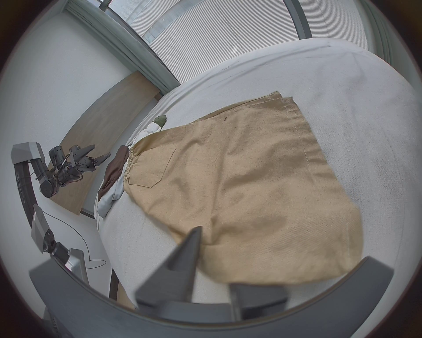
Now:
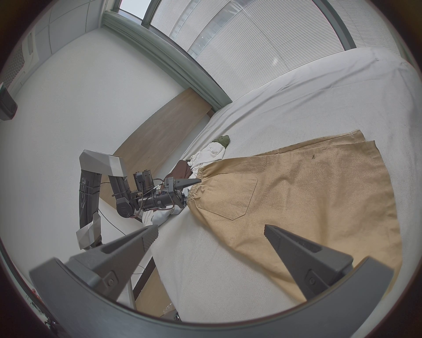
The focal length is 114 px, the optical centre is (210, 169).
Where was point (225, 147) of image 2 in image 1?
[161, 126]
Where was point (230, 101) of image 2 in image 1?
[178, 84]
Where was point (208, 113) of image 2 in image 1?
[156, 97]
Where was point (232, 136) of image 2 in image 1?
[169, 116]
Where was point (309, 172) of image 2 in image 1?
[218, 132]
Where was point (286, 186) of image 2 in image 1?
[196, 147]
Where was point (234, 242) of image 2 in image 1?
[148, 206]
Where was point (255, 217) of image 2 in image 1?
[167, 181]
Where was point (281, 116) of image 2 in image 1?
[212, 92]
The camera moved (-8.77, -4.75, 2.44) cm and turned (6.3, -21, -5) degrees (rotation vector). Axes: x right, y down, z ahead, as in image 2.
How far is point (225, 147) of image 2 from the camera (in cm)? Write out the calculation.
Match in image 1: (161, 126)
Lens distortion: too large to triangulate
Depth ≈ 52.2 cm
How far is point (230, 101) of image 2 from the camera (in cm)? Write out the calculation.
Match in image 1: (178, 84)
Lens distortion: too large to triangulate
Depth ≈ 121.7 cm
